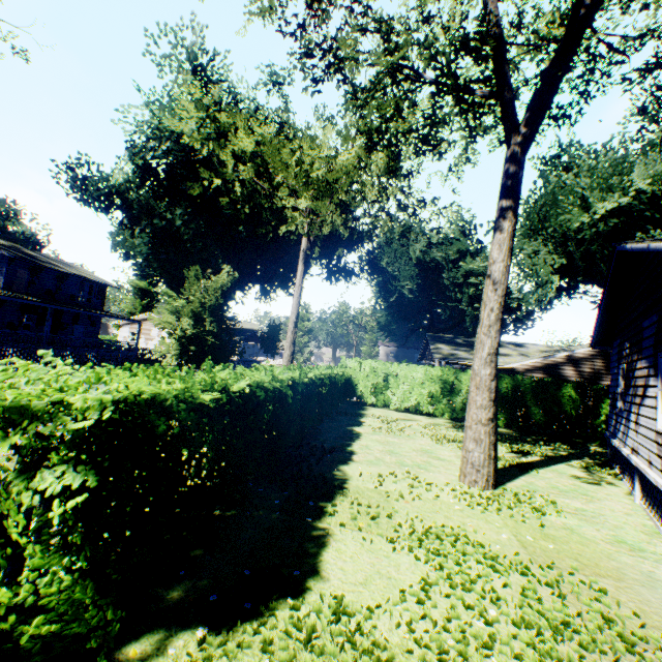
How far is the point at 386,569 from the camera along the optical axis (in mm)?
4328

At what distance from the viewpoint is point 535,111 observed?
8.47 metres

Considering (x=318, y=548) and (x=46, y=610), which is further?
(x=318, y=548)

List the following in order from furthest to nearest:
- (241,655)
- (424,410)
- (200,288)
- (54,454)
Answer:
(424,410), (200,288), (241,655), (54,454)

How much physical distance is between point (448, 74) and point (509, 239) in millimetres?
4676

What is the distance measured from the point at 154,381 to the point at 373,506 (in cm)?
487

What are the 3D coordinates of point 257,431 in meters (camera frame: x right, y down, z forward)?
(-1.34, 1.83, 6.01)

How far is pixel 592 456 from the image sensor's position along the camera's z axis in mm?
13320

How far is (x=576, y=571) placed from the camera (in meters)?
4.80

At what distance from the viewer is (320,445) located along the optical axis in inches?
402

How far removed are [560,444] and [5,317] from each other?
40.2 metres

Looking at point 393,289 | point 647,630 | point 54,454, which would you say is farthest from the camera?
point 393,289

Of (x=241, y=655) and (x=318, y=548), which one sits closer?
(x=241, y=655)

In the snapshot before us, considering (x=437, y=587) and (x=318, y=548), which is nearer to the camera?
(x=437, y=587)

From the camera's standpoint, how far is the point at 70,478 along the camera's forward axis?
234 centimetres

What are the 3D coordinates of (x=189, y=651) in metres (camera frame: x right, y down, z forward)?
(-1.19, 2.71, 2.80)

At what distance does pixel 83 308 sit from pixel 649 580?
38018 millimetres

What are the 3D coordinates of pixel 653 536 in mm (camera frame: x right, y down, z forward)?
(6164, 3928, 6332)

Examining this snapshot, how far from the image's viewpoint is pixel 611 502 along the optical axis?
8031 millimetres

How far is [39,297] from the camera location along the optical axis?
30094mm

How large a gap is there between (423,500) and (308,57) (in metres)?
11.8

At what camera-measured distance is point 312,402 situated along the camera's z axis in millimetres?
10219

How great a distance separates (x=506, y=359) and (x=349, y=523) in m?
21.2
